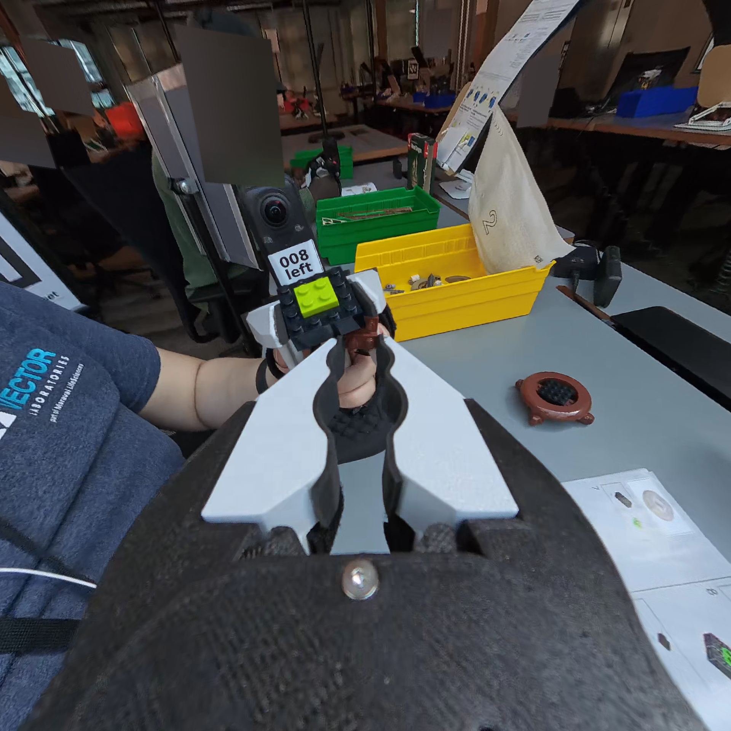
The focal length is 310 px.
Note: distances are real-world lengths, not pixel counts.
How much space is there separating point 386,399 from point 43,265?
31.27 inches

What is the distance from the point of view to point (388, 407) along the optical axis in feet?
0.359

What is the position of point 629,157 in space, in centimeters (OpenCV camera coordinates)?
(145.9, -115.2, 169.5)

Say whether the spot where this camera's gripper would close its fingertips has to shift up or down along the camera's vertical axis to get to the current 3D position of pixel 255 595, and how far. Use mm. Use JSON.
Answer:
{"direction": "down", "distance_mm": 49}

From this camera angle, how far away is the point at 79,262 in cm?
212.2

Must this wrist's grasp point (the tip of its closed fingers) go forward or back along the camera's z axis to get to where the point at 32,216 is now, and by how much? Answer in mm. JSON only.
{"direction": "forward", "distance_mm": 1844}

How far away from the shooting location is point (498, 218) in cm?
51.5

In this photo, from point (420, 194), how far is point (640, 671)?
0.927m

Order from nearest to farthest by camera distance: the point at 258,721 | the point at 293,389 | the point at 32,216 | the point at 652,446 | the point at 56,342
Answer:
1. the point at 258,721
2. the point at 293,389
3. the point at 56,342
4. the point at 652,446
5. the point at 32,216

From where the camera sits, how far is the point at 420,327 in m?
0.520

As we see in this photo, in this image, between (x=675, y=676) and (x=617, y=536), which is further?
(x=617, y=536)

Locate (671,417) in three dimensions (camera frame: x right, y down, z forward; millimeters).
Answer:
(373, 63, 374)

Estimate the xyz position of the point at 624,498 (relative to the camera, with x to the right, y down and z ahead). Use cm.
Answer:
(26.5, 13.6, 31.4)

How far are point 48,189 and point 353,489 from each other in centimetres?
265.3

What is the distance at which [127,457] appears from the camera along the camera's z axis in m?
0.276

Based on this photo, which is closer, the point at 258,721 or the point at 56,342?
the point at 258,721

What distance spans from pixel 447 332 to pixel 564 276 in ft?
0.981

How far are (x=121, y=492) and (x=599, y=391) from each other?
54.7 cm

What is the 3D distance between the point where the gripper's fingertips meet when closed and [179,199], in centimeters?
70.7

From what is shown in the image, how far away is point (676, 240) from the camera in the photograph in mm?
1954

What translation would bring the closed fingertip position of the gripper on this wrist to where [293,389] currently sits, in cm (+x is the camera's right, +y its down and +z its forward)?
(-2.2, 2.1, -5.4)

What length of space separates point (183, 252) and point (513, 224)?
3.463ft

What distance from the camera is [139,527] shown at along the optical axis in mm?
62

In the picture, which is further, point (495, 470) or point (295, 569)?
point (495, 470)

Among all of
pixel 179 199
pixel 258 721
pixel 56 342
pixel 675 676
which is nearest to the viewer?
pixel 258 721

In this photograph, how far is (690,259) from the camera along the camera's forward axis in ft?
5.892

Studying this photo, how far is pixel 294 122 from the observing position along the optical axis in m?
3.562
